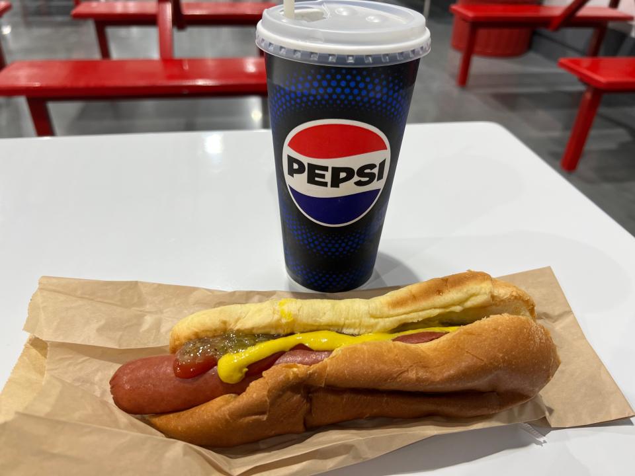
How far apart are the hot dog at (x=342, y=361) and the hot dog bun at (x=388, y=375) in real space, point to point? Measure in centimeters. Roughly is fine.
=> About 2 cm.
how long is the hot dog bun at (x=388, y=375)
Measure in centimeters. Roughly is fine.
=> Probably 19 cm.
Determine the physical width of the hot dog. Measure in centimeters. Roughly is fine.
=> Looks like 5 cm.
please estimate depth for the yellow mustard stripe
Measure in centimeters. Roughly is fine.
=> Estimated at 29 cm.
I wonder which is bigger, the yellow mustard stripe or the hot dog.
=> Larger one: the hot dog.
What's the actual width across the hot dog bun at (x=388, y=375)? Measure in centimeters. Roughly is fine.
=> Looks like 5 cm.
